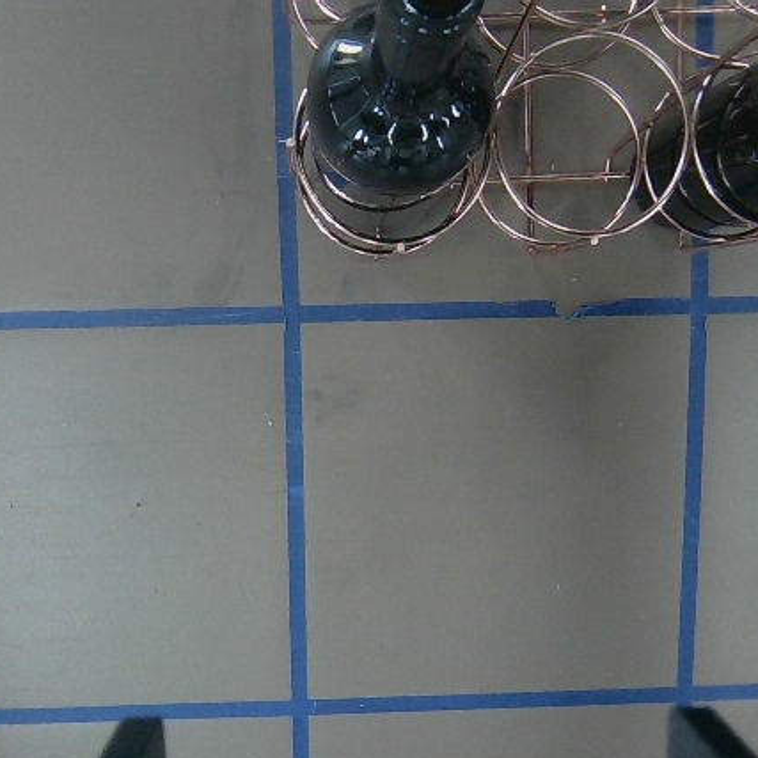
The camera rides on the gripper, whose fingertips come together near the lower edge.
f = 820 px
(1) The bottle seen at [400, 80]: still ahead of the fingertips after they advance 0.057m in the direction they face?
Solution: yes
